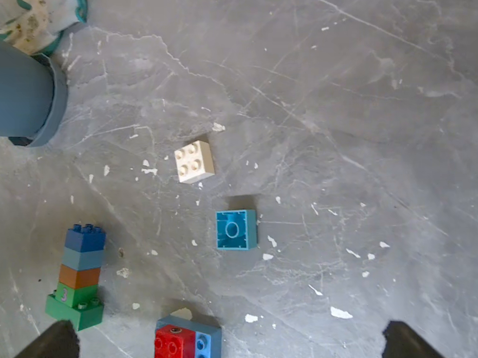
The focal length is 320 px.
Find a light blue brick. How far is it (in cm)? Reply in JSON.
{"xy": [77, 260], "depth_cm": 36.4}
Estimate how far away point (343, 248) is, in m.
0.263
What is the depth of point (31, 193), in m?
0.479
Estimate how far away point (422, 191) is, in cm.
24.2
